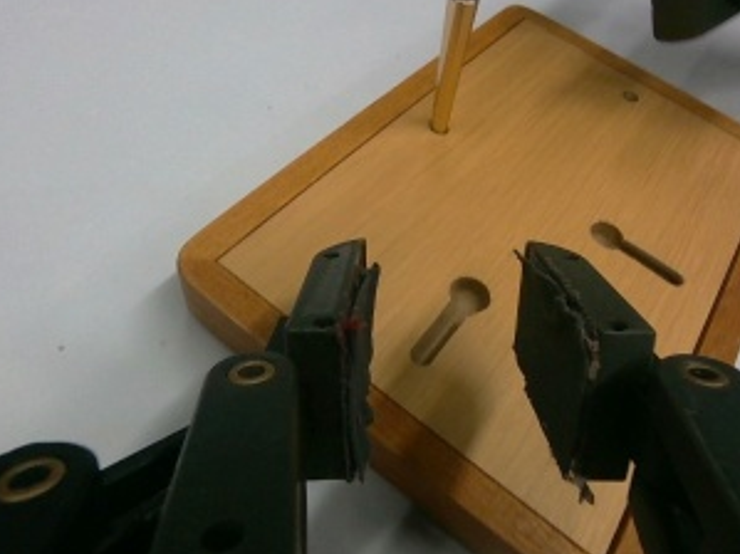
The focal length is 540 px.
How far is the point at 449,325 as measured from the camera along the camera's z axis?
0.124 meters

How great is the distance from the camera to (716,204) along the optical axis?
15.9cm

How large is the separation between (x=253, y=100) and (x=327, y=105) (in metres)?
0.026

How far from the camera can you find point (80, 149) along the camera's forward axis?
0.166m

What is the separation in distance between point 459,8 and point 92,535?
5.10 inches

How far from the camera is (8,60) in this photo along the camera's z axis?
7.22 inches

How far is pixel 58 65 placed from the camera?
18.5 cm

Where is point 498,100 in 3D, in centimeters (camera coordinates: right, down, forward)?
(4.2, -5.8, 17.2)

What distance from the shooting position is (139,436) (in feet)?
0.406

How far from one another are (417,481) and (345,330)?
0.168ft

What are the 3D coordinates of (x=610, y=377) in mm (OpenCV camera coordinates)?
(32, 13, 69)

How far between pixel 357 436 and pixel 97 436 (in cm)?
7.4

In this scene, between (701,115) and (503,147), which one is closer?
(503,147)

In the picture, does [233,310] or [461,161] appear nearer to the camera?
[233,310]

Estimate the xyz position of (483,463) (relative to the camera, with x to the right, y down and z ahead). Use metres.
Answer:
(0.023, 0.038, 0.108)

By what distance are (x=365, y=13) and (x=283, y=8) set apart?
0.111 ft

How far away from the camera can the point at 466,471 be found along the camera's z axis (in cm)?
10.7

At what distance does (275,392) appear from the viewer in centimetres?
6.4

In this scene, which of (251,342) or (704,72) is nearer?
(251,342)

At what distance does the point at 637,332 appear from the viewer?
6.7 centimetres

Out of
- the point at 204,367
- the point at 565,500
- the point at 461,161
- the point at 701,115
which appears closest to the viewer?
the point at 565,500

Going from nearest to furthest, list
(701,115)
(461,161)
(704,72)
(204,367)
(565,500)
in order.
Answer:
1. (565,500)
2. (204,367)
3. (461,161)
4. (701,115)
5. (704,72)

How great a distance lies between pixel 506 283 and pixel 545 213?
0.028m
